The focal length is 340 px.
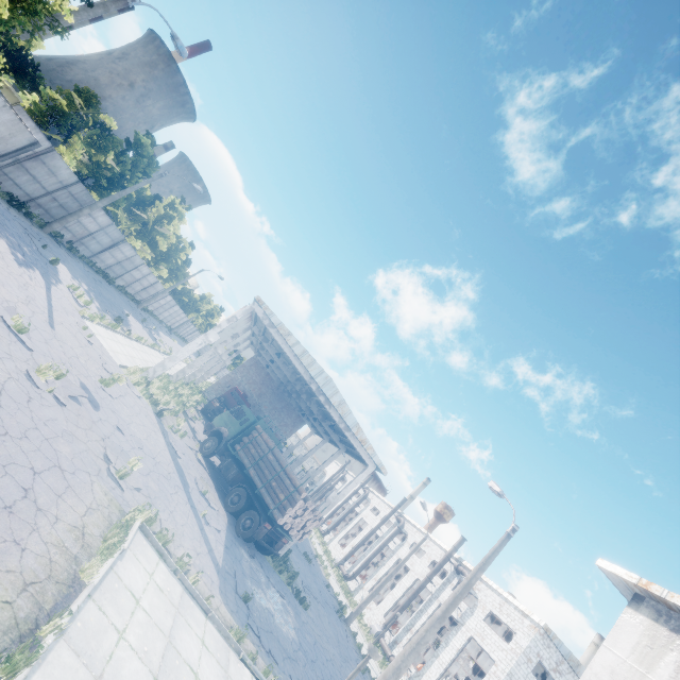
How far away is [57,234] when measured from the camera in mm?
24469

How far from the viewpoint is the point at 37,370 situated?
9438 mm

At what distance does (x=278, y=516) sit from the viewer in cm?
1582

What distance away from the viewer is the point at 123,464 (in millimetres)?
10531

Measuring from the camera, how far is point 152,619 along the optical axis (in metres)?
7.06

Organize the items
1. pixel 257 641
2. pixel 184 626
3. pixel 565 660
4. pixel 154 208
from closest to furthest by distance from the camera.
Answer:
pixel 184 626 < pixel 257 641 < pixel 565 660 < pixel 154 208

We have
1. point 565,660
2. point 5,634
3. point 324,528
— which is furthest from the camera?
point 324,528

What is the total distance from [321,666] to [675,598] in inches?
553

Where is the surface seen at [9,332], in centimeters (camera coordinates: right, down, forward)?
(-941, -23, 966)

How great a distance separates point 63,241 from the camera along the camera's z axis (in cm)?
2528

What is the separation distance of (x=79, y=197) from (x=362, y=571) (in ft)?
162

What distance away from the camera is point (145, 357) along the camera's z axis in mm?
24625

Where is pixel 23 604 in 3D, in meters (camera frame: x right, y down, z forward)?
(-4.55, 3.80, 4.89)

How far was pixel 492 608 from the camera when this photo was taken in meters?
28.6

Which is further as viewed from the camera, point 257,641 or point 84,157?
point 84,157

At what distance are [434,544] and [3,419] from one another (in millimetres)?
42591

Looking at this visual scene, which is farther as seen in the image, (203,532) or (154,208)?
(154,208)

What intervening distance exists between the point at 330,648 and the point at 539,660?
18386 millimetres

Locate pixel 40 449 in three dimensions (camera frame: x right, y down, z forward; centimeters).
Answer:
(-659, 242, 749)

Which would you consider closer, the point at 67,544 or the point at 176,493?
the point at 67,544

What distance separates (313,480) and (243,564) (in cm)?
6856

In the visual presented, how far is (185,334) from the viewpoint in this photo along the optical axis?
7312cm

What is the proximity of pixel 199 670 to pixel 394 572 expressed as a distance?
23.5 m
